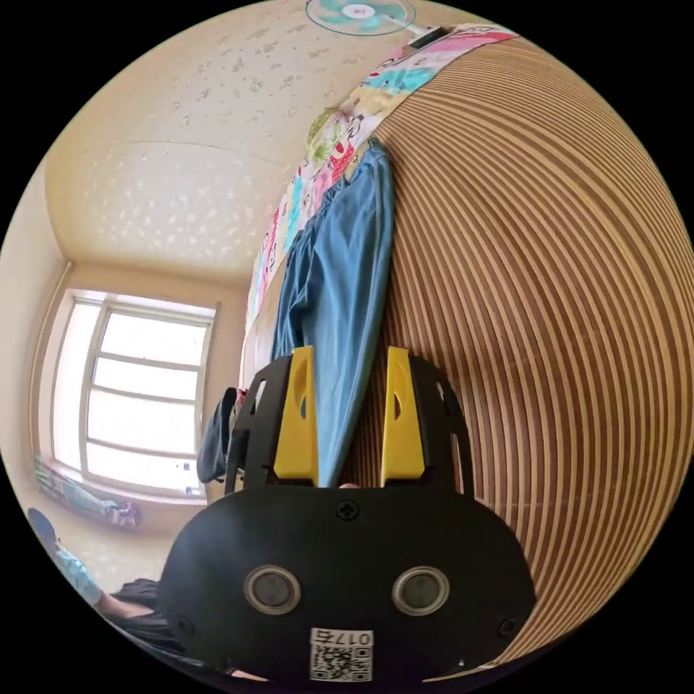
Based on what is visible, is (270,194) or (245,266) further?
(245,266)

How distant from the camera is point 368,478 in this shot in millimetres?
184

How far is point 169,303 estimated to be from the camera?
1.41m

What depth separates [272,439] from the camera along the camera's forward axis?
68 mm

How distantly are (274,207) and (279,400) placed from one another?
1486mm

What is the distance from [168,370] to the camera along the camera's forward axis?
1.42 m

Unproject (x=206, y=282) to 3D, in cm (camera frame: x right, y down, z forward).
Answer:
(-135.9, -70.4, 160.9)

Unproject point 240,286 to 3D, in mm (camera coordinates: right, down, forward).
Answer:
(-1054, -677, 1776)

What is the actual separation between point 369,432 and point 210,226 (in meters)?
1.72

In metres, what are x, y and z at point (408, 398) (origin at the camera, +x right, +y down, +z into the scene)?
(0.026, 0.019, 0.084)

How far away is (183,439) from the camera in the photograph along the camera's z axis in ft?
4.40

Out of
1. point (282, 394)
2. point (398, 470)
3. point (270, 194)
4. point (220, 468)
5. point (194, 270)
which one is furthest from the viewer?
point (194, 270)

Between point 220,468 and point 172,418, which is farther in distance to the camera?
point 172,418

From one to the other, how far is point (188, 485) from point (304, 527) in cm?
207.8

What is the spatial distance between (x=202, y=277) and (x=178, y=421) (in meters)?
1.35

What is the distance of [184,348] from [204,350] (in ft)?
0.74

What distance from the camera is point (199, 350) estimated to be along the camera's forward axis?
5.397ft

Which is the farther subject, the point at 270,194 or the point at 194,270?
the point at 194,270

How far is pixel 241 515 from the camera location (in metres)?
0.04

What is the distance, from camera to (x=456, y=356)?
0.14m

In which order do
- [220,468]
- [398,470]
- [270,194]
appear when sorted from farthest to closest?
[270,194] > [220,468] > [398,470]

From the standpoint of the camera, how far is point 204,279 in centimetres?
160.4

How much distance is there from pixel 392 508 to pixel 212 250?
6.359 feet
